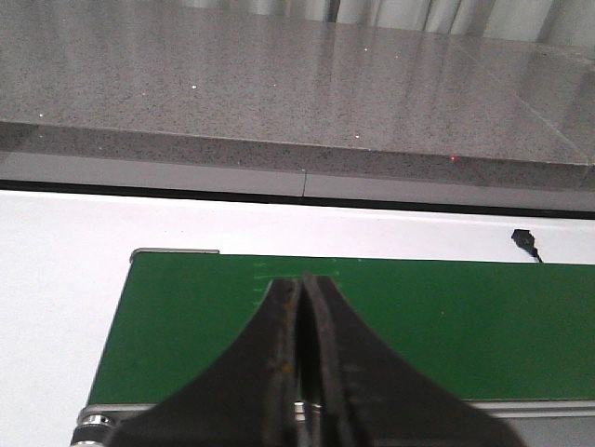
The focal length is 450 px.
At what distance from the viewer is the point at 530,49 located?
1.079m

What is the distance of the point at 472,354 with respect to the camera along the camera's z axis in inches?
14.34

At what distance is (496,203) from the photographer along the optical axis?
0.660m

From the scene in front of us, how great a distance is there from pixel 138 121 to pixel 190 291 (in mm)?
276

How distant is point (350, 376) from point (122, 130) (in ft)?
1.764

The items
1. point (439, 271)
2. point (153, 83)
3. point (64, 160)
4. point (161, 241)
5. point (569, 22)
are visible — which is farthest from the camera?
point (569, 22)

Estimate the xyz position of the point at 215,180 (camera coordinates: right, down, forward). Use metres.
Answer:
(-0.110, -0.030, 0.606)

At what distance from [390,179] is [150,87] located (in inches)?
14.48

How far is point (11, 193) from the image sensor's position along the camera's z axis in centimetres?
58.2

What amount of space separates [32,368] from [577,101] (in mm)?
884

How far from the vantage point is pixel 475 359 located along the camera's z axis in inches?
14.19

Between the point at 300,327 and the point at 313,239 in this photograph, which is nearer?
the point at 300,327

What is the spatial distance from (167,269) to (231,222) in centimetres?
18.2

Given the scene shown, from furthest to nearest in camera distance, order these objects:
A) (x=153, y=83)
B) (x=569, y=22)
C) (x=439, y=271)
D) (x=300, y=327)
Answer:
(x=569, y=22) → (x=153, y=83) → (x=439, y=271) → (x=300, y=327)

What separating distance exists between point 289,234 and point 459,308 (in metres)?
0.236

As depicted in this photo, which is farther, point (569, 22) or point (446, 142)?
point (569, 22)

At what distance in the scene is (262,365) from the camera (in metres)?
0.075

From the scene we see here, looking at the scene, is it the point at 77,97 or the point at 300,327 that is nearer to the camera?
the point at 300,327

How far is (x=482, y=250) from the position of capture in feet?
1.934

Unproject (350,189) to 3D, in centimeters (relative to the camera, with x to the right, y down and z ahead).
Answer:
(7.2, -1.8, 62.5)

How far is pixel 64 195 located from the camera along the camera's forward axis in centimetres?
59.0

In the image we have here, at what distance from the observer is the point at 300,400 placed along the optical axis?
118 mm

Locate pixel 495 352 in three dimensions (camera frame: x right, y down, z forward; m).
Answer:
(0.158, 0.120, 0.368)
